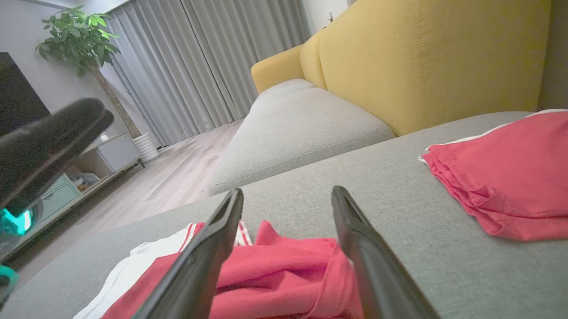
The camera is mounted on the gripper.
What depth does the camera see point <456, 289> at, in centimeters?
Somewhere near 15.8 cm.
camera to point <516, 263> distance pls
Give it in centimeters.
It's roughly 15.7 cm from the lens.
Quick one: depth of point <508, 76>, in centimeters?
It's roughly 45.1 cm from the lens.
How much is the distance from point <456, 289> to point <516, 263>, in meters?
Straight line: 0.051 m.
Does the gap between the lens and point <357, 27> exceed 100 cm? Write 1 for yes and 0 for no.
0
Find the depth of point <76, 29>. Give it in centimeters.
228.2 cm.
